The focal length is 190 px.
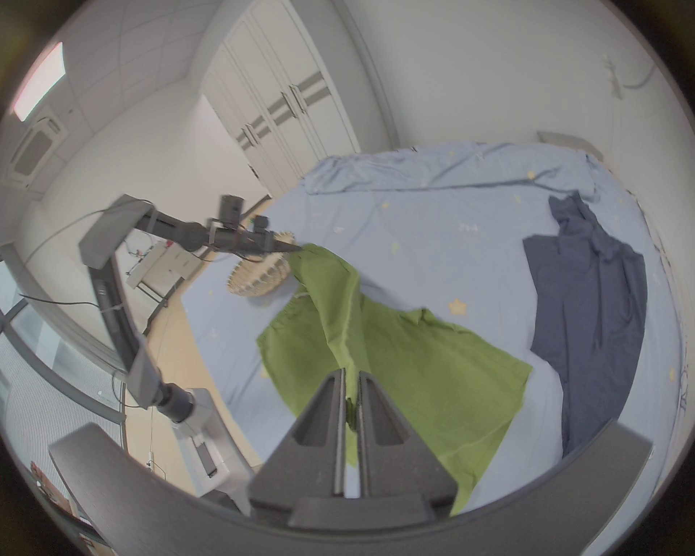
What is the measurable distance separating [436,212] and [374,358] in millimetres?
448

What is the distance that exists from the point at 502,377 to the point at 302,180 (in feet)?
4.95

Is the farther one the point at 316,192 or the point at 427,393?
the point at 316,192

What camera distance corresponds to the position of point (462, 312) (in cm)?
30.8

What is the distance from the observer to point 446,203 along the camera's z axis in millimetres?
520

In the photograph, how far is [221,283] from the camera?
0.76 meters

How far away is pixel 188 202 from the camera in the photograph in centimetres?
247.8

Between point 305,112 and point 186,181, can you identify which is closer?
point 305,112

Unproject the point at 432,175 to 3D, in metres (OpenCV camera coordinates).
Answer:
(0.308, -0.375, 0.596)

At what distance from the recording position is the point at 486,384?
0.21 m

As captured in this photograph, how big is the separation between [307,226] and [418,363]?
66.3 centimetres

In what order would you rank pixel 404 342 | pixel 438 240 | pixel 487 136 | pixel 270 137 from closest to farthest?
pixel 404 342 → pixel 438 240 → pixel 487 136 → pixel 270 137

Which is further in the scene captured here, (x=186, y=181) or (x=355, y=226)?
(x=186, y=181)

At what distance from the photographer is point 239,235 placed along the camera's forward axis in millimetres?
367

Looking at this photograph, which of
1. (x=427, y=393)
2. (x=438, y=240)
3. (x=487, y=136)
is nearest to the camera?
(x=427, y=393)

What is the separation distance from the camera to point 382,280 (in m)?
0.43

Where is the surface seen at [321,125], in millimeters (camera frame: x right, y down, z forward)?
(-191, -1129, 1150)

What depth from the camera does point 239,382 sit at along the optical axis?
38.4cm

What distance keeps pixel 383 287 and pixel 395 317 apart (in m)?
0.09

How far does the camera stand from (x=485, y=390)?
21.0 cm

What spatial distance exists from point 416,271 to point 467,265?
112 mm

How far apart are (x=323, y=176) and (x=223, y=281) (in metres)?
0.79

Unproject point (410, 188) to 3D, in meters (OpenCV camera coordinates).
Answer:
(0.237, -0.339, 0.645)
